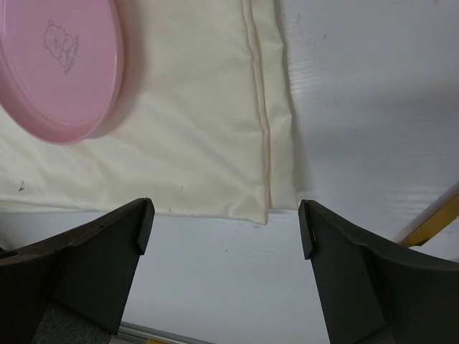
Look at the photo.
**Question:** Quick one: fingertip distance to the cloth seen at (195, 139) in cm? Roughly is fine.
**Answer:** 12cm

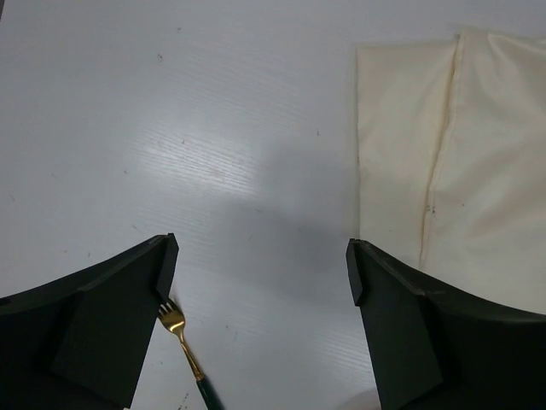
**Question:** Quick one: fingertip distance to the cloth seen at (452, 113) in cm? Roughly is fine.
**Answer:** 27cm

